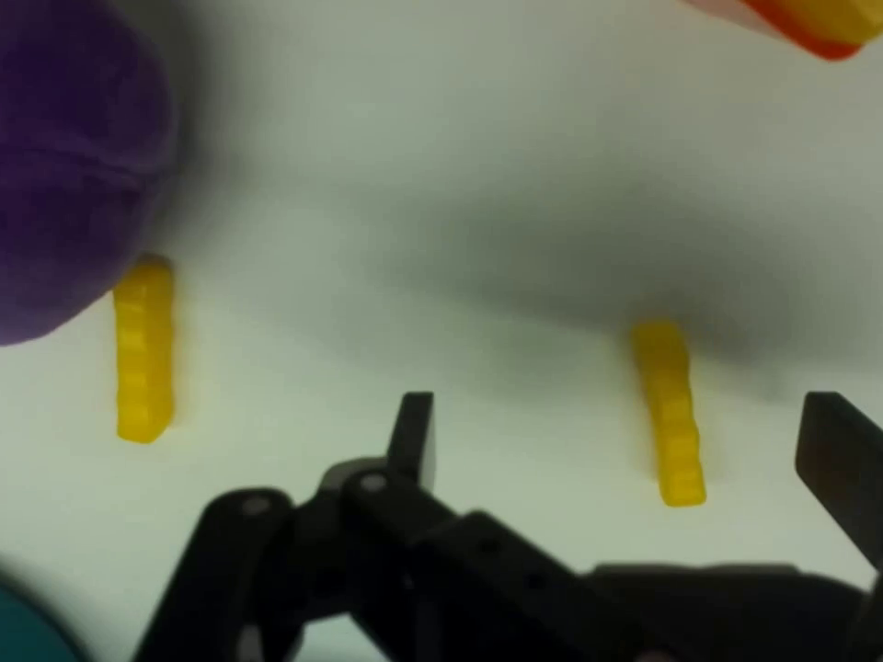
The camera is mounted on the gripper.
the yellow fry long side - 52 millimetres.
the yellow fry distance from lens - 174 millimetres.
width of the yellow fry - 11 millimetres.
